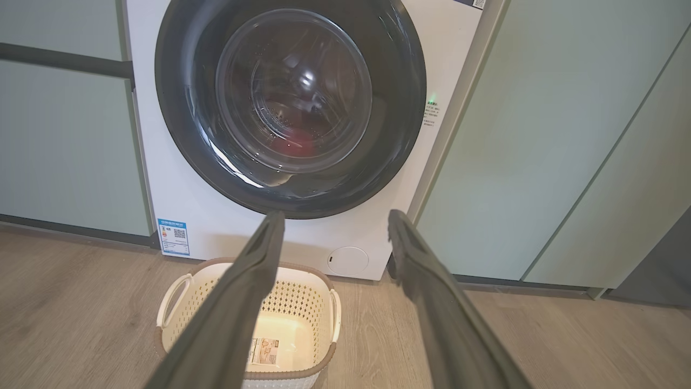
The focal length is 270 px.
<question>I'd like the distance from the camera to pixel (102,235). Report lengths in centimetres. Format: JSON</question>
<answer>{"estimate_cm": 70.0}</answer>
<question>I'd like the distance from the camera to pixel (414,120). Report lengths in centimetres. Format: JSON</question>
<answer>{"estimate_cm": 50.6}</answer>
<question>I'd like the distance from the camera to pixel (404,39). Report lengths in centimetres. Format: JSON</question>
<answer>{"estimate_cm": 45.3}</answer>
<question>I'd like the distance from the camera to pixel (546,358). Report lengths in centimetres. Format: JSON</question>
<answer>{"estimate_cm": 68.7}</answer>
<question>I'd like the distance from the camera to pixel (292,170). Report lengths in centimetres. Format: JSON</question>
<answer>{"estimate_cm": 59.3}</answer>
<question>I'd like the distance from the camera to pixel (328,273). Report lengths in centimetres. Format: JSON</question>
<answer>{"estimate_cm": 75.6}</answer>
